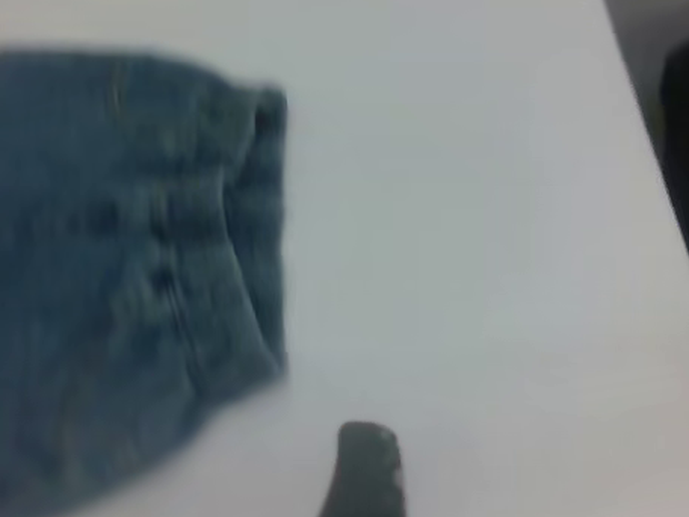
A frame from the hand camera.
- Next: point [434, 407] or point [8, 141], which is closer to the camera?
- Point [434, 407]
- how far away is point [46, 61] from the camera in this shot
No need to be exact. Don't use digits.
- Six hundred seventy-six millimetres
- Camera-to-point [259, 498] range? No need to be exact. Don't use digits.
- Four hundred eighty-six millimetres
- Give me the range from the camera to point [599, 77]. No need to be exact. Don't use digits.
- Six hundred fifty-one millimetres
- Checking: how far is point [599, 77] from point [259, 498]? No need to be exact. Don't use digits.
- Three hundred seventy-three millimetres
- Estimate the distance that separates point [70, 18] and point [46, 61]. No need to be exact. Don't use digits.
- Sixty-one millimetres
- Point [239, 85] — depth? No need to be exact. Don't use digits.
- Six hundred fifty-eight millimetres
